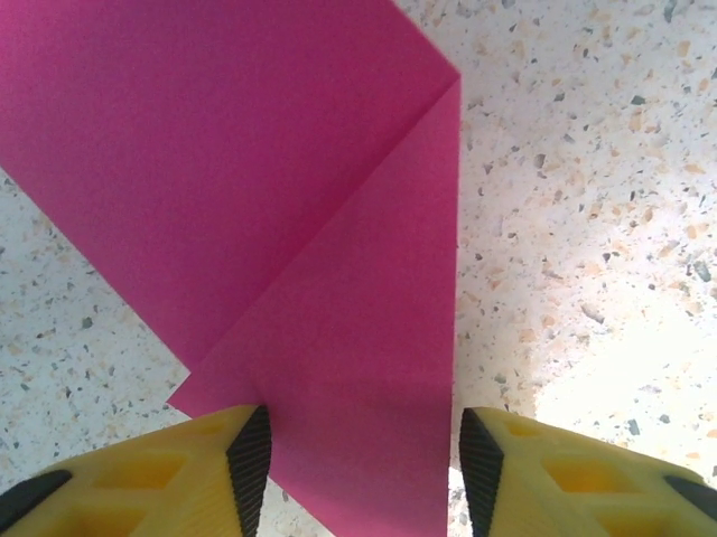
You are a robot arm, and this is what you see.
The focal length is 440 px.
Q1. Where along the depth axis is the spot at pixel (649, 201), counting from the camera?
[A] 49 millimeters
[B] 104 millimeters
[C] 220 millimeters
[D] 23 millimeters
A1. [B] 104 millimeters

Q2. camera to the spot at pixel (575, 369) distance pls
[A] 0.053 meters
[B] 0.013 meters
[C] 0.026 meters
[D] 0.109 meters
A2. [D] 0.109 meters

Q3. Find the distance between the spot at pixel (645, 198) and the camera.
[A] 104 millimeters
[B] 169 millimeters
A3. [A] 104 millimeters

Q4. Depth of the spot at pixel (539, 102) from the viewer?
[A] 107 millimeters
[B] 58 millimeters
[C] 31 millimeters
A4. [A] 107 millimeters

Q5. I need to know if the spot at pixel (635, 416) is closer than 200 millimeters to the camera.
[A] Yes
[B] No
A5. [A] Yes

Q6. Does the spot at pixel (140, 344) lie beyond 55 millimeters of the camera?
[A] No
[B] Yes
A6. [B] Yes

